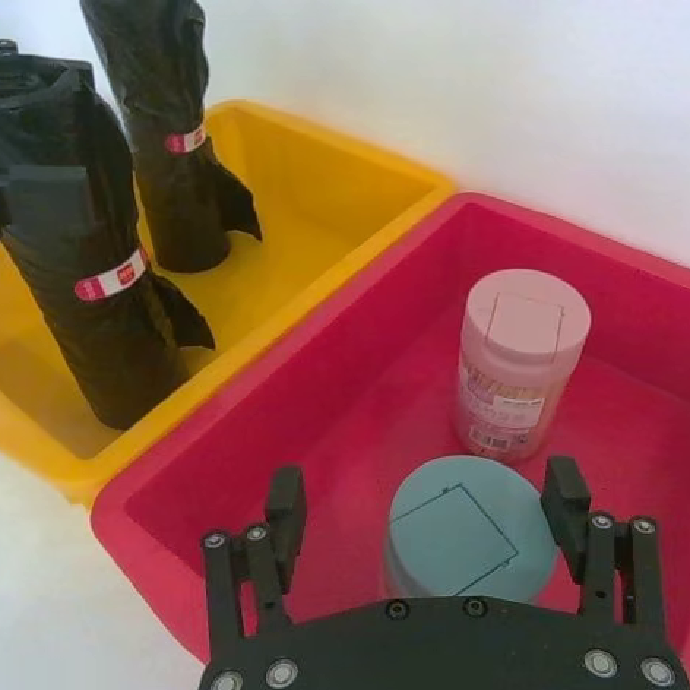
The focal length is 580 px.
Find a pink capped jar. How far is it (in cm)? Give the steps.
Position in the image: (522, 366)
Endpoints: (461, 348), (569, 379)
Span in pixels = √((569 − 461)² + (379 − 348)²) = 112 px
Real span ≈ 4.6 cm
Distance = focal length × real span ÷ span in pixels = 580 × 4.6 ÷ 112 = 23.8 cm
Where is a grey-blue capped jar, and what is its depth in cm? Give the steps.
Position in the image: (474, 540)
Endpoints: (388, 523), (552, 532)
Span in pixels = √((552 − 388)² + (532 − 523)²) = 164 px
Real span ≈ 4.3 cm
Distance = focal length × real span ÷ span in pixels = 580 × 4.3 ÷ 164 = 15.2 cm
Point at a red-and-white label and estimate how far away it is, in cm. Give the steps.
Position in the image: (110, 275)
Endpoints: (77, 298), (145, 263)
Span in pixels = √((145 − 77)² + (298 − 263)²) = 76 px
Real span ≈ 2.8 cm
Distance = focal length × real span ÷ span in pixels = 580 × 2.8 ÷ 76 = 21.4 cm
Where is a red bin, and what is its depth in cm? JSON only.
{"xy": [629, 255], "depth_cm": 28.1}
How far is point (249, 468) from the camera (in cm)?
23.5
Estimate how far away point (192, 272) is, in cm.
36.0
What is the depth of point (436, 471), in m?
0.16
